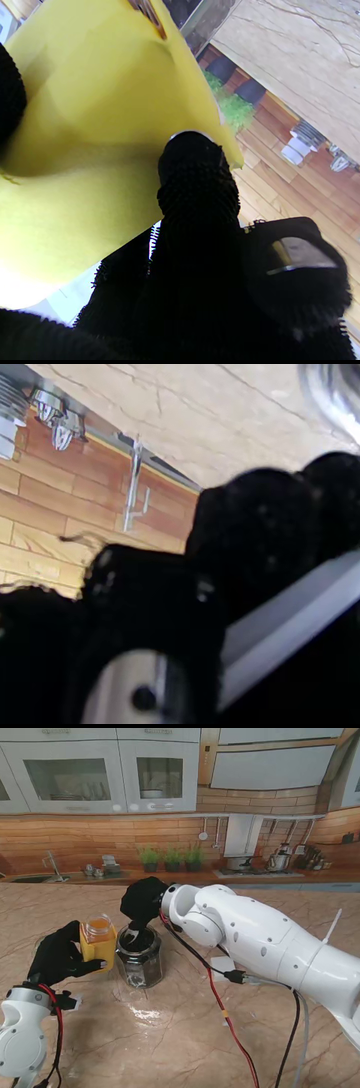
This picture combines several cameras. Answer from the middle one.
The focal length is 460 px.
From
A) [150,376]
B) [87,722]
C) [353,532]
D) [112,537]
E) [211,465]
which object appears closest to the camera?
[87,722]

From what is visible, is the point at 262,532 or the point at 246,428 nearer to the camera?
the point at 262,532

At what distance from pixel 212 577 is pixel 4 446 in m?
0.476

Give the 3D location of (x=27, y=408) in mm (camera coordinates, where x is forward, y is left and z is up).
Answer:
(512, 173, 154)

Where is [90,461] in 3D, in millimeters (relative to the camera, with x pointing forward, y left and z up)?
(588, 116, 109)

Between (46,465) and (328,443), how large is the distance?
0.323 m

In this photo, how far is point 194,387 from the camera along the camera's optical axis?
1.060 feet

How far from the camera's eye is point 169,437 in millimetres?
410

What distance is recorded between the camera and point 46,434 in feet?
1.753

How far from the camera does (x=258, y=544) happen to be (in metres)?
0.071

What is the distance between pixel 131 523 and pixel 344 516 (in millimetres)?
581

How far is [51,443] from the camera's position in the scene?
0.541 meters

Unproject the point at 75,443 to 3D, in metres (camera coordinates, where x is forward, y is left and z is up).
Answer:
(0.570, 0.131, 0.127)

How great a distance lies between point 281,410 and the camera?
1.097 feet

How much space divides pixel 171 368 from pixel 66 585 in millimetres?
321

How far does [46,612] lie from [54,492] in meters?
0.499

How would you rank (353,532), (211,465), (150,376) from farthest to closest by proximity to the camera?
(211,465) > (150,376) > (353,532)

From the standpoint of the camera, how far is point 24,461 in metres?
0.508

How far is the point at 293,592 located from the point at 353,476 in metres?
0.024

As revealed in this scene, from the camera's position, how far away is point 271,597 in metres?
0.073

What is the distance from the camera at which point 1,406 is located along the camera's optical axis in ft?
1.591

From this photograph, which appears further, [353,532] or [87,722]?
[353,532]

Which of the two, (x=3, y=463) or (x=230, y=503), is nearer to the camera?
(x=230, y=503)
